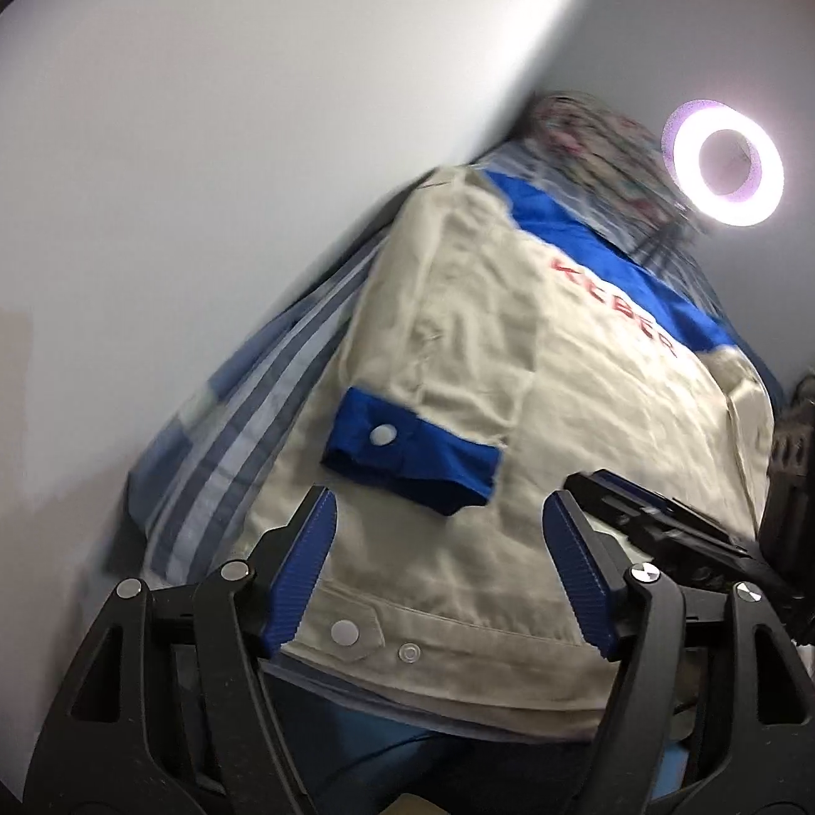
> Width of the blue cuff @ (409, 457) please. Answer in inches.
1.8 inches.
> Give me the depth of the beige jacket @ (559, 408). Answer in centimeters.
32.4 centimeters.
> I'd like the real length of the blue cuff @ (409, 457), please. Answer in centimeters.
9.6 centimeters.
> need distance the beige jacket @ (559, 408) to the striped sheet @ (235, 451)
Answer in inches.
10.1 inches.
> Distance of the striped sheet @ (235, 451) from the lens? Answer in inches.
7.5 inches.
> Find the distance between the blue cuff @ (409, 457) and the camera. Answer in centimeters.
20.7 centimeters.
